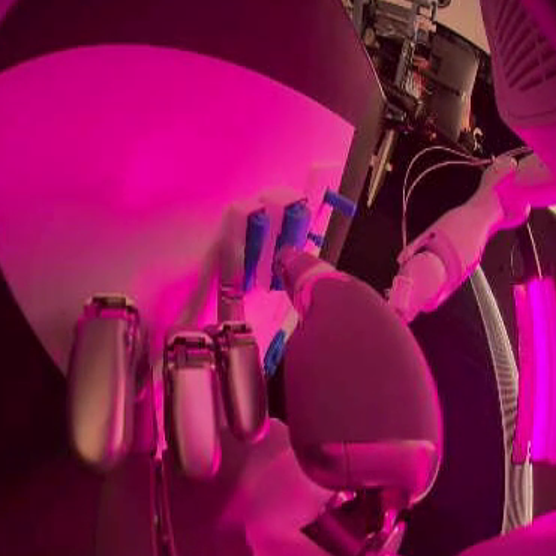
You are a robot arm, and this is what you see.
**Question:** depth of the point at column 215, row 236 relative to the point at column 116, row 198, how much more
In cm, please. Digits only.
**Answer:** 6.0

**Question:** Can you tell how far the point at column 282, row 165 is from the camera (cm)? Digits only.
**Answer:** 15.7

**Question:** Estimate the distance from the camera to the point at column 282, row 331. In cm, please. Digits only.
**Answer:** 36.3

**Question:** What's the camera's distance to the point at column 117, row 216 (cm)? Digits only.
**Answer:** 6.4

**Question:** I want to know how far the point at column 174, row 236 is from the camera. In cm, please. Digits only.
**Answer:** 9.4

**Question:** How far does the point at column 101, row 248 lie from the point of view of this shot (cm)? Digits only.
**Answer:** 6.1

